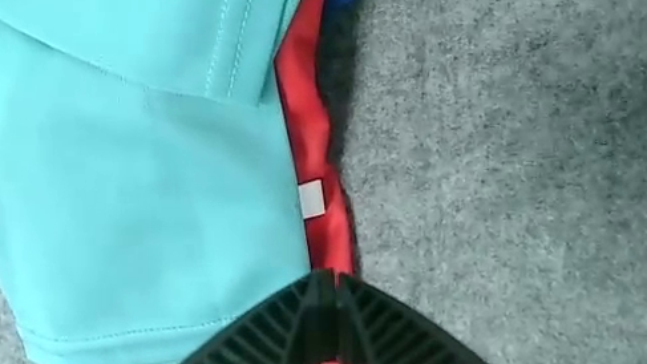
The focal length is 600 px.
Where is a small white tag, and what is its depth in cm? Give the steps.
Pixel: (311, 191)
Edges: (310, 182), (314, 217)
Size in the image = sqrt((314 - 310)^2 + (217 - 182)^2) = 35 px
True size ≈ 1.4 cm
Distance = focal length * true size / size in the image = 600 * 1.4 / 35 = 24.0 cm
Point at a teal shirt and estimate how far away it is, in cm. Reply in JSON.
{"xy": [122, 1], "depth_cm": 18.2}
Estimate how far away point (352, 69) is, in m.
0.237
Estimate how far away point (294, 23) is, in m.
0.192
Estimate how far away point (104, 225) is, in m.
0.212
